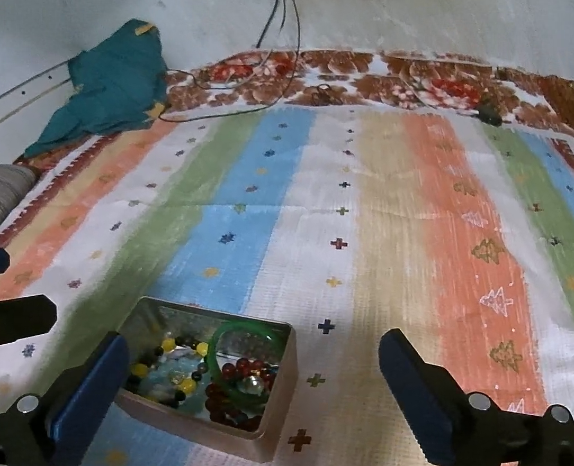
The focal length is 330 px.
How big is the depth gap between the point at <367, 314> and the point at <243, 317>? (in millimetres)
61 millimetres
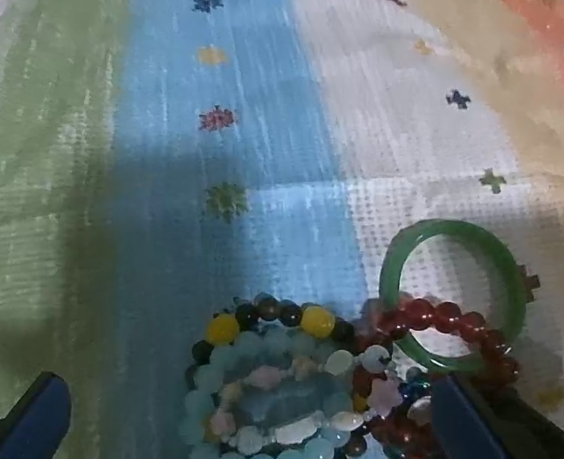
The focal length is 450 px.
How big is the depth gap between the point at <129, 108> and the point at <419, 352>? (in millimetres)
53 millimetres
